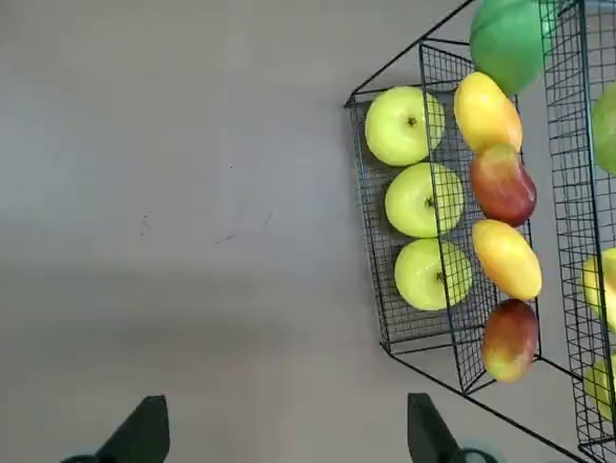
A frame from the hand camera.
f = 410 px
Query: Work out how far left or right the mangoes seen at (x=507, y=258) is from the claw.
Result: Right: 22.9 centimeters.
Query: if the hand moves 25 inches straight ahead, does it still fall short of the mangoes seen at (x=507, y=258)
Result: No.
